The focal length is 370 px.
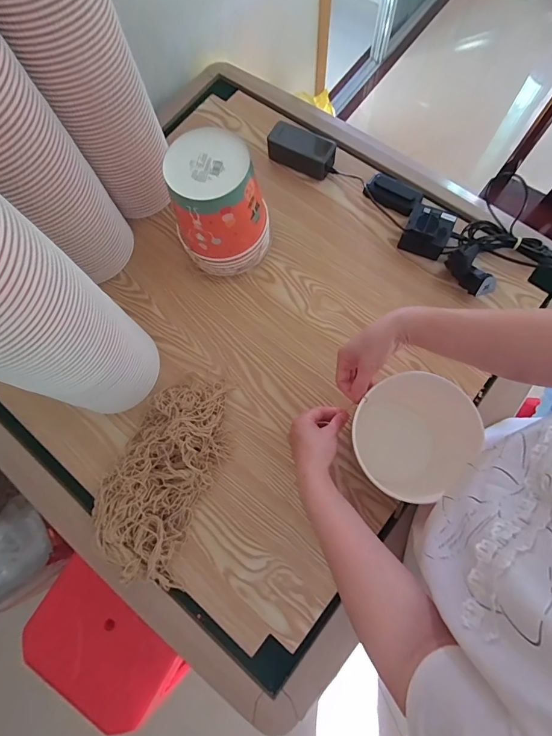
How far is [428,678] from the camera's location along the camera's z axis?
0.292m

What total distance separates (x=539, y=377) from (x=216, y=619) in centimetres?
54.1

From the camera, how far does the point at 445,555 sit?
0.362 meters

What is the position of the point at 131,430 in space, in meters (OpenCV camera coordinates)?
(-0.248, 0.107, 0.635)

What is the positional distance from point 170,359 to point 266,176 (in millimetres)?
424

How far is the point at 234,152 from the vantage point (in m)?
0.561

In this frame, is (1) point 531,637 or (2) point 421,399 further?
(2) point 421,399

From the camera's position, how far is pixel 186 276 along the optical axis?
70.2 centimetres

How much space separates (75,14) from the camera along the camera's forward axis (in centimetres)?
44.0

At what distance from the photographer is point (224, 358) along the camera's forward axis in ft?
2.170

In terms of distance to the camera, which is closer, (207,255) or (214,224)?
(214,224)

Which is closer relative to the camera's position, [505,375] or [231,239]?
[505,375]

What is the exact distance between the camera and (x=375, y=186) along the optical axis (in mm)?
716

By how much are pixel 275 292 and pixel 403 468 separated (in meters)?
0.376

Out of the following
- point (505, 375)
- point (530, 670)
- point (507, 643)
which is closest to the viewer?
point (530, 670)

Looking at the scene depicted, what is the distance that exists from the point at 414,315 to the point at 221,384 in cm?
33.6

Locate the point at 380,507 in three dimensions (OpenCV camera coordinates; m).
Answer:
(0.164, 0.218, 0.594)

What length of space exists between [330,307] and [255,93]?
53.9 cm

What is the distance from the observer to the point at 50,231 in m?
0.580

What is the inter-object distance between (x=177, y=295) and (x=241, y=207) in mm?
212

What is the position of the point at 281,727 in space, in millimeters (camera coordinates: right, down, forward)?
(6, 498, 521)

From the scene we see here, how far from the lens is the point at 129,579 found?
550mm

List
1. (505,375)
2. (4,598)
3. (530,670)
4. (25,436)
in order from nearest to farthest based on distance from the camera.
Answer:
(530,670), (505,375), (25,436), (4,598)
